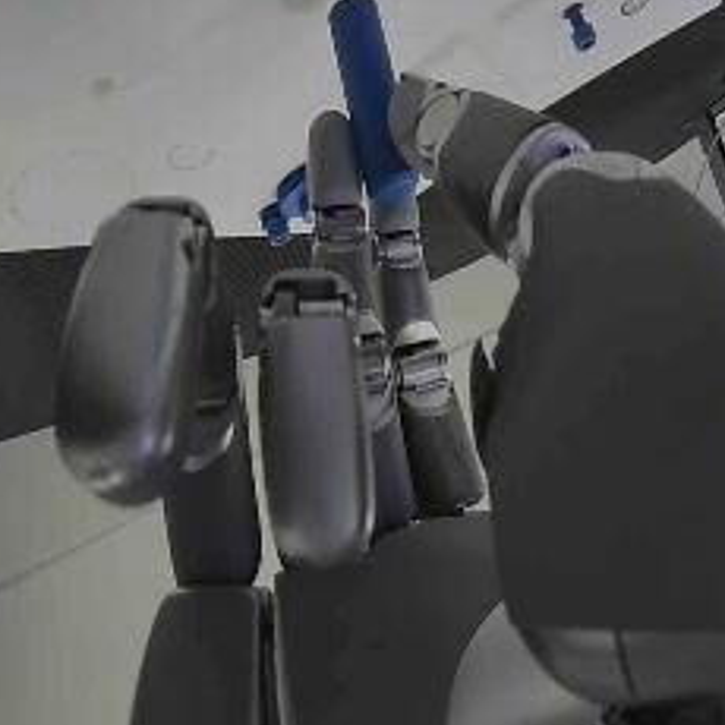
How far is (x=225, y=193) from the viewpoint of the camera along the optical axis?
26.3cm

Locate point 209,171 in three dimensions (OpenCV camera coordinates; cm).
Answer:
(-9.1, -8.2, 23.0)

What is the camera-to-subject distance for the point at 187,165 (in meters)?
0.217

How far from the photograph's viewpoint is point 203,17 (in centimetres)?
12.8

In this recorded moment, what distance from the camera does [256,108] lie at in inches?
7.55

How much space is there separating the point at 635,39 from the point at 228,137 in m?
0.280

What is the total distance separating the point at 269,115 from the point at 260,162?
4.4cm

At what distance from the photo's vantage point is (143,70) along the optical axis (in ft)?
0.461

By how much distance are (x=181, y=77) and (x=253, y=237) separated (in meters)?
0.204

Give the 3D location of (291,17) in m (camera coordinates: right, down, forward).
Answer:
(-0.034, -0.103, 0.143)

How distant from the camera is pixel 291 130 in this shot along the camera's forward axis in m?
0.221

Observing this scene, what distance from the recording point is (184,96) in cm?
16.4

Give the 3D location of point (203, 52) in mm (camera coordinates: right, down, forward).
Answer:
(-67, -90, 144)

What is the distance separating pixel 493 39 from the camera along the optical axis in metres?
0.188

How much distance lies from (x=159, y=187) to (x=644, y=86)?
460mm

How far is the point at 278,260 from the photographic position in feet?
1.409
